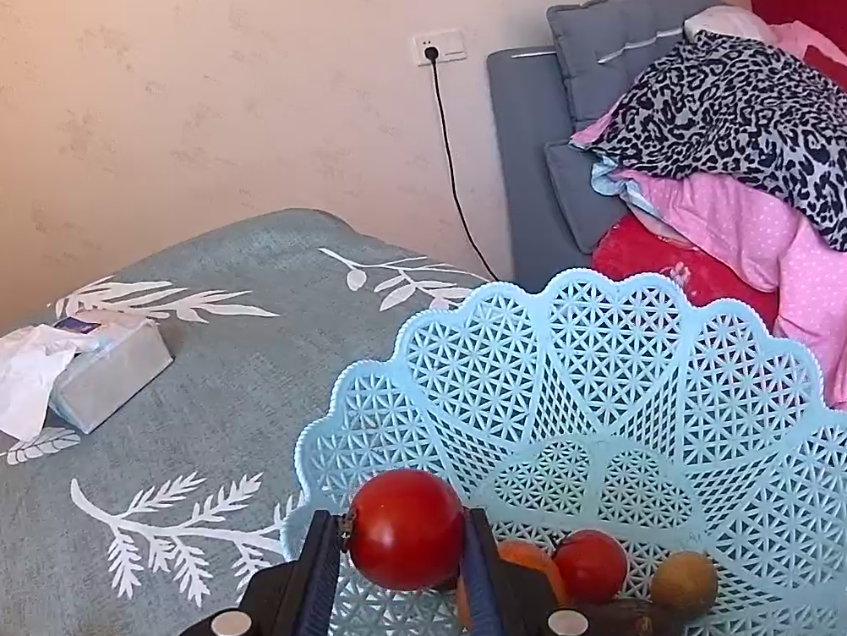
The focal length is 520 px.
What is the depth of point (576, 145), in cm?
125.8
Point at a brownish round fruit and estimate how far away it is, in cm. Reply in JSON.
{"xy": [682, 581], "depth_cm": 14.8}
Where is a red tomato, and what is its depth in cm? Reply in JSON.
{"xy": [407, 531], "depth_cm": 10.8}
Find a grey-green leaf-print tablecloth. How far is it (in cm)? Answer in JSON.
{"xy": [24, 512], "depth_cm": 26.1}
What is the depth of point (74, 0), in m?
0.66
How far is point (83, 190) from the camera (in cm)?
86.5
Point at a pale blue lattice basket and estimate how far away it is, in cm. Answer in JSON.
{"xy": [616, 374], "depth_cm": 23.7}
